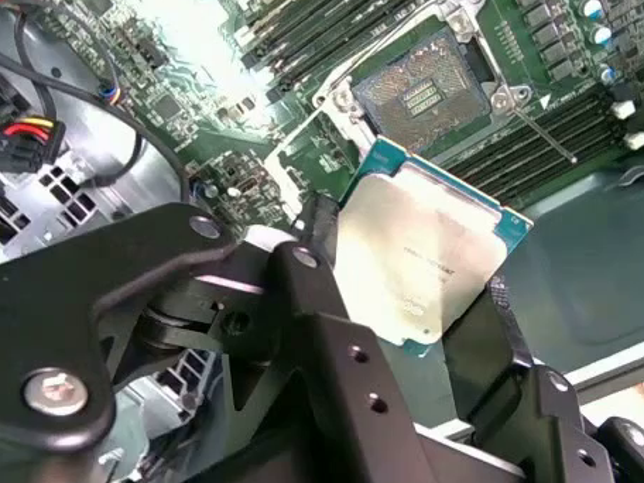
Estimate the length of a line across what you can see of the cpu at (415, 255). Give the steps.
True span ~ 4.4 cm
Edges: (339, 212), (479, 292)
Span in pixels = sqrt((479 - 339)**2 + (292 - 212)**2) = 161 px
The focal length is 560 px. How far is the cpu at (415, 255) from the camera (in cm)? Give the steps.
Distance = focal length * true span / span in pixels = 560 * 4.4 / 161 = 15.3 cm
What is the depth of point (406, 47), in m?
0.287
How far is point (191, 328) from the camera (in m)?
0.104
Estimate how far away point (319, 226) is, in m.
0.131
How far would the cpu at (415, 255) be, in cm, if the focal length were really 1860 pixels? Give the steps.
Distance = focal length * true span / span in pixels = 1860 * 4.4 / 161 = 50.8 cm
